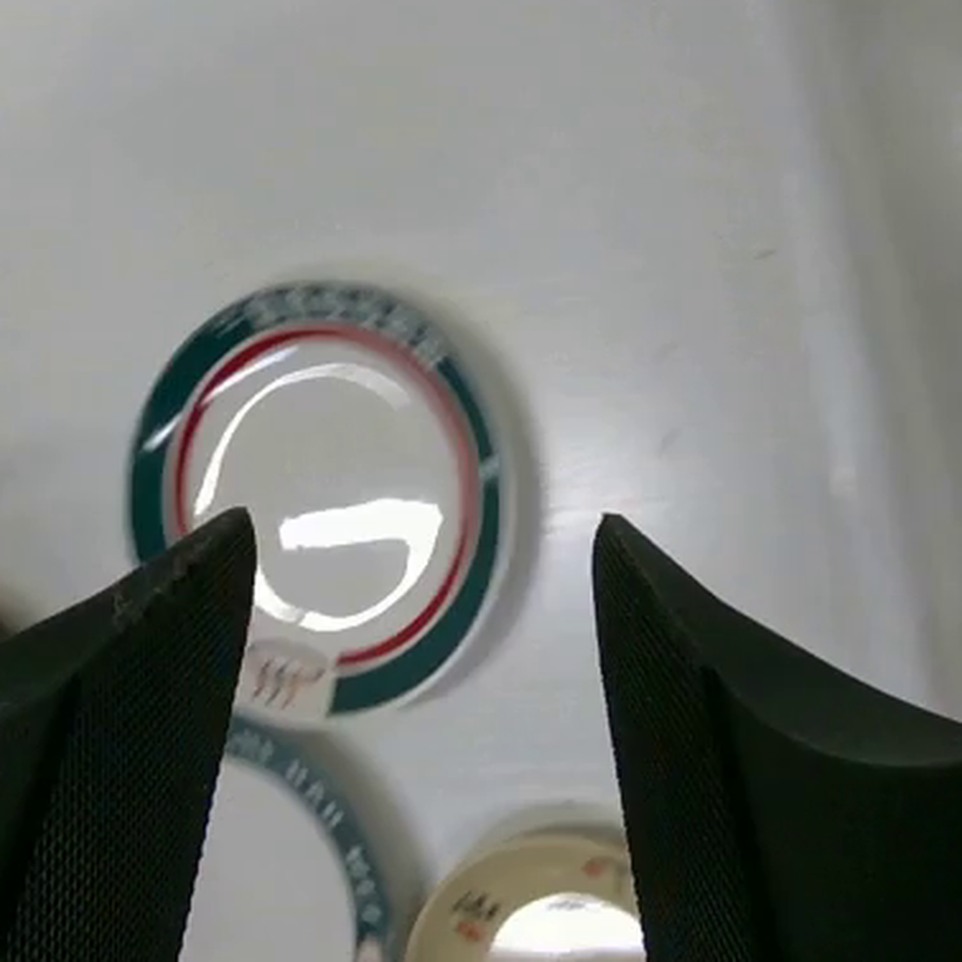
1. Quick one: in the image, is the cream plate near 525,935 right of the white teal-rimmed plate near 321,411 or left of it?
Right.
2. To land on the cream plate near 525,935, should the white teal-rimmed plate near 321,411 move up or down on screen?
Down.
